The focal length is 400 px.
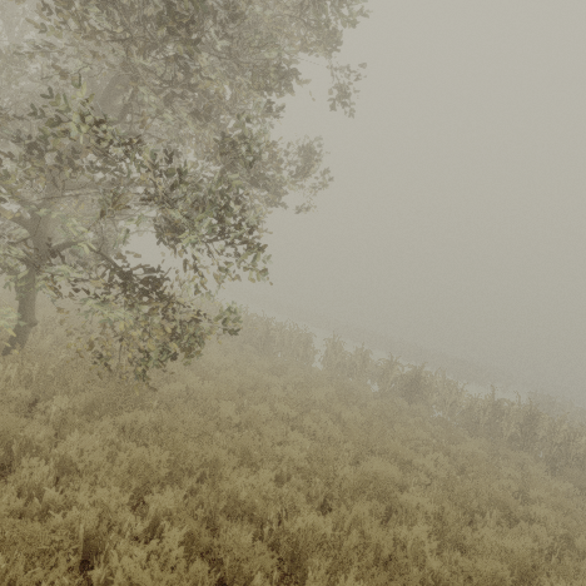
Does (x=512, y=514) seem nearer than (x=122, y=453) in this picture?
No

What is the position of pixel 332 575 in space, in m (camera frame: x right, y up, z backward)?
(0.44, -3.06, -4.69)

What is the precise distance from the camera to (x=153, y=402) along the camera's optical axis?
8.21 metres

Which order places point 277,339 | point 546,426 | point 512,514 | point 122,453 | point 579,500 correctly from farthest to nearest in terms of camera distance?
1. point 277,339
2. point 546,426
3. point 579,500
4. point 512,514
5. point 122,453

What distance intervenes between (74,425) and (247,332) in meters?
12.1

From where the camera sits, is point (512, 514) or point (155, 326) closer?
point (155, 326)

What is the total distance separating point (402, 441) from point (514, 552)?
3988 mm

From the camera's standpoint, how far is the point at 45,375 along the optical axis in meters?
7.50

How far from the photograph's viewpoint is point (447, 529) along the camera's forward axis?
6.37 metres

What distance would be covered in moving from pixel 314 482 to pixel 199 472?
1.95 m

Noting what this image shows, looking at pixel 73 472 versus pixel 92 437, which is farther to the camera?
pixel 92 437

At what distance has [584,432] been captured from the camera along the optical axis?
14.3 m

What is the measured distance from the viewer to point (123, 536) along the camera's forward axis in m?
4.61

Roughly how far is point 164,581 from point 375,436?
23.4 ft

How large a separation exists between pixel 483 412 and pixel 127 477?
1364cm

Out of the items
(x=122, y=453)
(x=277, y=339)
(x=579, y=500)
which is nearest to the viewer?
(x=122, y=453)

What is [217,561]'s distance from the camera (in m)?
4.70

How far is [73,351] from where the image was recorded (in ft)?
32.6

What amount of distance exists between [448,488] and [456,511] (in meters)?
1.10

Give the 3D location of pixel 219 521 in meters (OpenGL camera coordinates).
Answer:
(-0.86, -2.68, -5.07)

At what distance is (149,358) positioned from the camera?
708 centimetres

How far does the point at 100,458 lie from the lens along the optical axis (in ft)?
17.7

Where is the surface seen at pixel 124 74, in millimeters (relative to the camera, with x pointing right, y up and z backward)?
(-2416, 3152, -5570)
